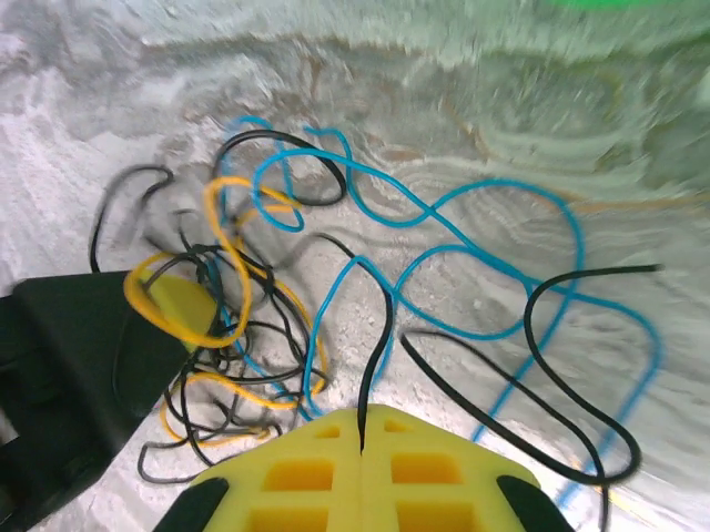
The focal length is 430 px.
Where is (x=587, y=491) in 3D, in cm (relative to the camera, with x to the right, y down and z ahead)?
(6.4, 6.2, 11.9)

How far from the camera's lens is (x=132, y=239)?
0.22 m

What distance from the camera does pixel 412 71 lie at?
0.15m

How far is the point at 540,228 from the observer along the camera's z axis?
0.13 meters

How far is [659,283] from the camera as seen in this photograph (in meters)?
0.11

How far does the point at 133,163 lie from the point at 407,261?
161 mm

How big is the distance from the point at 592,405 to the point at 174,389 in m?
0.17

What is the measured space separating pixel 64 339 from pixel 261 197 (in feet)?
0.28

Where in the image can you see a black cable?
(386,330)

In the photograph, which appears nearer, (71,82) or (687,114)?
(687,114)

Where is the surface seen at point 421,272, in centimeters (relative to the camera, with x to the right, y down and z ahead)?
(2.2, 0.2, 14.5)

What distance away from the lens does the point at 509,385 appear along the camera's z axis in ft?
0.43

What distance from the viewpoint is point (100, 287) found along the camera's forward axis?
137 millimetres

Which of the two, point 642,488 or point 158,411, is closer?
point 642,488

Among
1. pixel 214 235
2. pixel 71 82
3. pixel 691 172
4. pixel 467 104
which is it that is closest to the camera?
pixel 691 172

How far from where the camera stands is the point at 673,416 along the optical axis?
4.35 inches

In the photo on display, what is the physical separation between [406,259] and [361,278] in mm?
19

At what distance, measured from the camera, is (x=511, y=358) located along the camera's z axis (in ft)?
0.43
